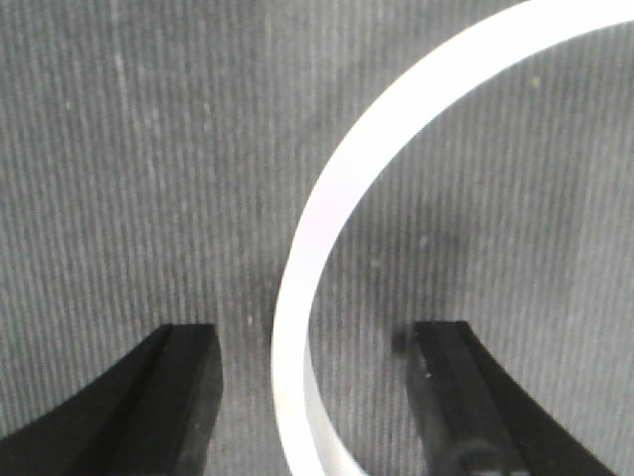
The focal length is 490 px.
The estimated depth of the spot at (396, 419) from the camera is 0.13 metres.
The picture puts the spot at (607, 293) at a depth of 0.12 metres.
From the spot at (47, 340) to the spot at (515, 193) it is 0.12 metres.
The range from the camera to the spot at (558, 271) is 0.12 metres.
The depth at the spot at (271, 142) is 0.11 metres.
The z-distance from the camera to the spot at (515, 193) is 0.11 metres.
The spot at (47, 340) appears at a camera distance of 0.13 metres.
